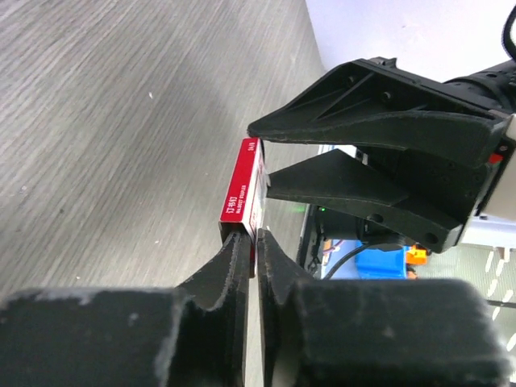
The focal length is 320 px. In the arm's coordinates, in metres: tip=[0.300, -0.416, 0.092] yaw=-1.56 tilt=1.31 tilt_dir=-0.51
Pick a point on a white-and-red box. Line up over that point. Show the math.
White-and-red box: at (243, 210)
Where the gripper would land: (136, 233)
Error right in the image: about -0.011 m (measured parallel to the ground, though from here the point appears right of the landing spot)
Error up in the image: about 0.011 m
Image right, in the arm's axes = (cos(yaw), sin(yaw)) = (cos(-1.56), sin(-1.56)) = (0.011, -1.000)
Image up, in the arm's axes = (-sin(yaw), cos(yaw)) = (1.000, 0.011)
Move = error right * image right + error up * image up = -0.011 * (0.011, -1.000) + 0.011 * (1.000, 0.011) = (0.011, 0.011) m
New position = tip + move = (0.300, -0.416) + (0.011, 0.011) = (0.311, -0.405) m
Length of the move = sqrt(0.011^2 + 0.011^2) = 0.016 m
Lined up already (within 0.02 m)? 0.016 < 0.02, so yes
